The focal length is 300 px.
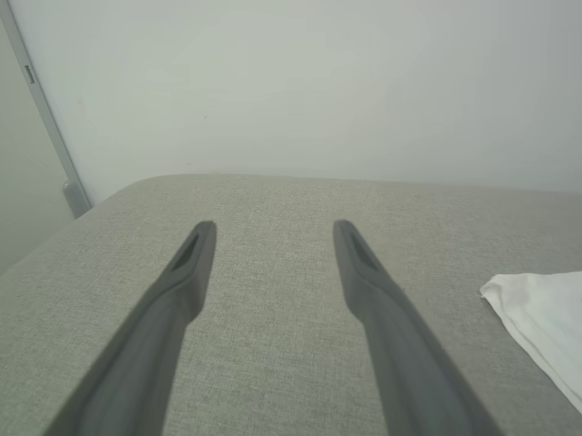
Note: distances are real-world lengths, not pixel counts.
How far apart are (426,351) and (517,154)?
0.645 metres

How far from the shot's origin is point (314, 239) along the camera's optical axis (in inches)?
11.98

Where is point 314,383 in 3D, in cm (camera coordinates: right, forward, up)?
(1.4, 18.7, -10.3)

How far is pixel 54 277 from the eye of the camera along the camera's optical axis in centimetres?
28.6

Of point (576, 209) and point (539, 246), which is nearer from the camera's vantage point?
point (539, 246)

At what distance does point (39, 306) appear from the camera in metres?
0.253

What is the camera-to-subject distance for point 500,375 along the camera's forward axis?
185 millimetres

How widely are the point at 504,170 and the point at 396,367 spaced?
0.652 meters

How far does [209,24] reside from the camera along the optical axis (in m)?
0.525

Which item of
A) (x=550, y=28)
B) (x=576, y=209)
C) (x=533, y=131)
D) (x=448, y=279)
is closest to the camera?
(x=448, y=279)

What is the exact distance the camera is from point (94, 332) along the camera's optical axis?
226mm

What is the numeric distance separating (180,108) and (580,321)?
2.238 ft

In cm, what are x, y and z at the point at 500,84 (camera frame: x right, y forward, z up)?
(35.6, 49.5, 22.8)

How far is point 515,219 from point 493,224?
0.032 metres

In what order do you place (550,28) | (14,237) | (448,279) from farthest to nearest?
(14,237), (550,28), (448,279)

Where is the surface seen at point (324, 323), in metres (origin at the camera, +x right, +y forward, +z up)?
(0.023, 0.221, -0.077)

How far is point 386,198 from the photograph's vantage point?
14.80 inches

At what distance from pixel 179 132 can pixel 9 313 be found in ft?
1.608

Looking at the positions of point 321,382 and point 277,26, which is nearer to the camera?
point 321,382

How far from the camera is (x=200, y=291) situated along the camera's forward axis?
8.4 cm

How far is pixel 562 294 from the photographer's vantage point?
0.763 feet

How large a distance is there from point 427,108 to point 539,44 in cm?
18.9
